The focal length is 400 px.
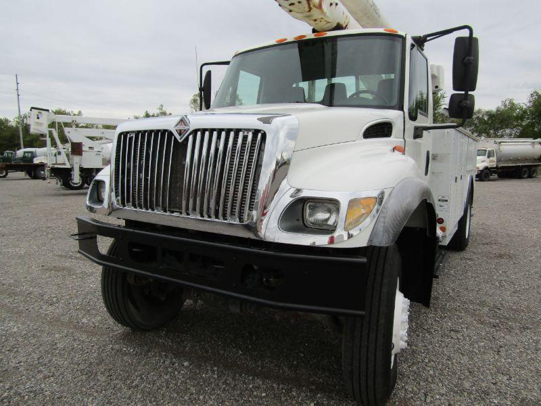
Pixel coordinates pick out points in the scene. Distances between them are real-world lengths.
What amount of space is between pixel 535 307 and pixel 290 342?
2.55 meters

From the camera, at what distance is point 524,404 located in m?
2.32

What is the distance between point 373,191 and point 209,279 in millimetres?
958

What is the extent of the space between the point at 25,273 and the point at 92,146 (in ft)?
43.5

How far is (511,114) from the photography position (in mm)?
50594

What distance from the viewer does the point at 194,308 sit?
374 cm

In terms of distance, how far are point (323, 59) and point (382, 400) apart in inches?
99.1

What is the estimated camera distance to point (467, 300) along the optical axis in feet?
13.3

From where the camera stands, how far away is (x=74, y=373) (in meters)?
2.68

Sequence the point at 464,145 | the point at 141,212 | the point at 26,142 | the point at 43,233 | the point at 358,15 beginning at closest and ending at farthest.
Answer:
the point at 141,212
the point at 358,15
the point at 464,145
the point at 43,233
the point at 26,142

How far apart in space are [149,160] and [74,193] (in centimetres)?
1592

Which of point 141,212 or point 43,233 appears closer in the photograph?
point 141,212

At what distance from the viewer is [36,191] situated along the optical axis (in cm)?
1772

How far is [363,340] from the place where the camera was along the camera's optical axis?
2.07 metres

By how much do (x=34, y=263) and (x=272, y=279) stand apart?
4.71 metres

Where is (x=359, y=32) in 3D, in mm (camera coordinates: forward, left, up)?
(3197, -719, 1376)

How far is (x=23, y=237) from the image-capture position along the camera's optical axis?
7.30 meters

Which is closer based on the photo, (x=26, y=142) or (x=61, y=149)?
(x=61, y=149)

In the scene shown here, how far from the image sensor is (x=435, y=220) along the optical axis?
2.86 metres

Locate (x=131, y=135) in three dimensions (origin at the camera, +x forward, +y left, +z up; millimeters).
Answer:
(2605, 916, 443)

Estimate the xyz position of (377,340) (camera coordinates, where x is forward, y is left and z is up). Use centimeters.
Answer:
(204, -55, -71)

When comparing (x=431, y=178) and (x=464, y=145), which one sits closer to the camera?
(x=431, y=178)

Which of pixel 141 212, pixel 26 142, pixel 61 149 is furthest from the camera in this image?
pixel 26 142
